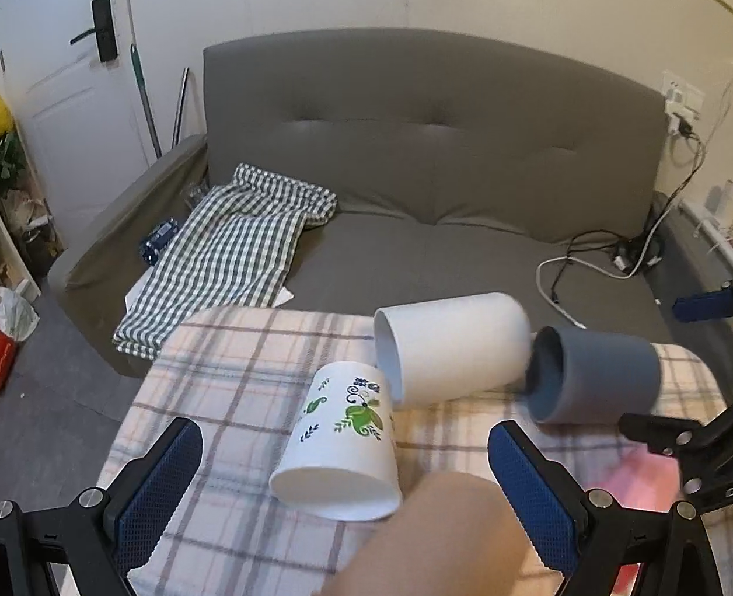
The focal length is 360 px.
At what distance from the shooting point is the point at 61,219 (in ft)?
4.066

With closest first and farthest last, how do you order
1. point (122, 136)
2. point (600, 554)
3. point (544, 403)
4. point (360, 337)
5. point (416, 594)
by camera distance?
point (600, 554), point (416, 594), point (544, 403), point (360, 337), point (122, 136)

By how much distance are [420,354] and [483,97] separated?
67.4cm

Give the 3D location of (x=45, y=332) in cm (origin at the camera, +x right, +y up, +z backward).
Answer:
(-122.2, -10.8, -96.2)

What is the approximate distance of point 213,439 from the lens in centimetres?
22.2

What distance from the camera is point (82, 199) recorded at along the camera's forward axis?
1.141 m

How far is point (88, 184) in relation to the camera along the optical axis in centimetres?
108.5

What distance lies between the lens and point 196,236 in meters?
0.654

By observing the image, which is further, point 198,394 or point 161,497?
point 198,394

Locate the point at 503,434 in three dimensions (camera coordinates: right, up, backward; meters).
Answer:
(0.042, -0.041, -0.098)

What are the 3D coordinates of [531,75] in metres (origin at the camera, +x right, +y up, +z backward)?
(0.354, 0.475, -0.596)

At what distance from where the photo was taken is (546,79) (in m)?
0.593

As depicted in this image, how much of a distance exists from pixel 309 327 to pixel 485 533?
0.221 m

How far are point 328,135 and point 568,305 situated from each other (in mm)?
620

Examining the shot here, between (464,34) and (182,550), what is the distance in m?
0.912

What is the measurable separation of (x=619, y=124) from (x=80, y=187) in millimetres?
1832

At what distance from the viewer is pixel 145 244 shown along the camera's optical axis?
2.200 feet

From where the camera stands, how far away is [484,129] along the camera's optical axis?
68.7 cm

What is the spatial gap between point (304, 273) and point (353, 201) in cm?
25.6

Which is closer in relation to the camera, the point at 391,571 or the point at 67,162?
the point at 391,571

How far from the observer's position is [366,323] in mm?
308

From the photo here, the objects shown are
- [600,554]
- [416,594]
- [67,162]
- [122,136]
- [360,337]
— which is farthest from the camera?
[67,162]

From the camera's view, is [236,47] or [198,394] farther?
[236,47]
